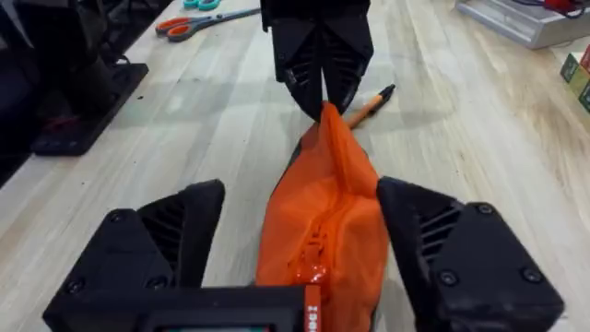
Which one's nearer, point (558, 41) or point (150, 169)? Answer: point (150, 169)
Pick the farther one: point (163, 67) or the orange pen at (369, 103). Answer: point (163, 67)
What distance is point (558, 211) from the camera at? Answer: 300 millimetres
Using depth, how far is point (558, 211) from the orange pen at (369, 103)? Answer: 219 millimetres
